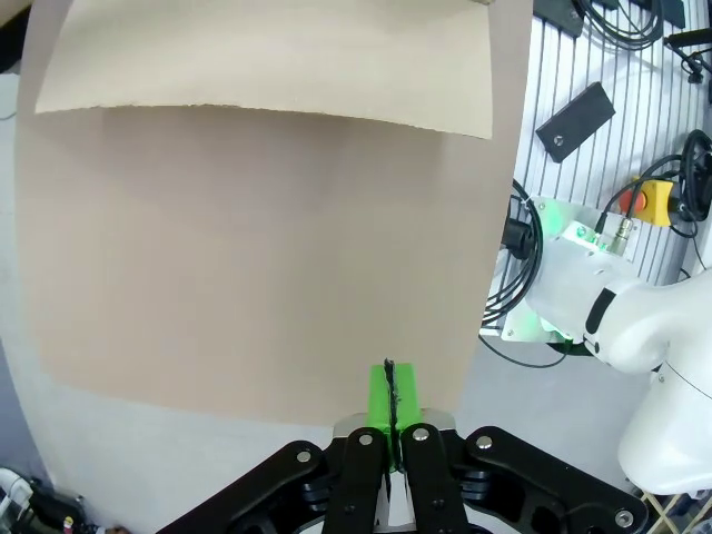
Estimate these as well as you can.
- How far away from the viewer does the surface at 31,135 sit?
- That's 0.347 m.
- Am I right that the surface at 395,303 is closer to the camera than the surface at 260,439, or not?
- Yes
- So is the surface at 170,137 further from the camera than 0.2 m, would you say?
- Yes
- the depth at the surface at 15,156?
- The surface at 15,156 sits about 0.352 m away.
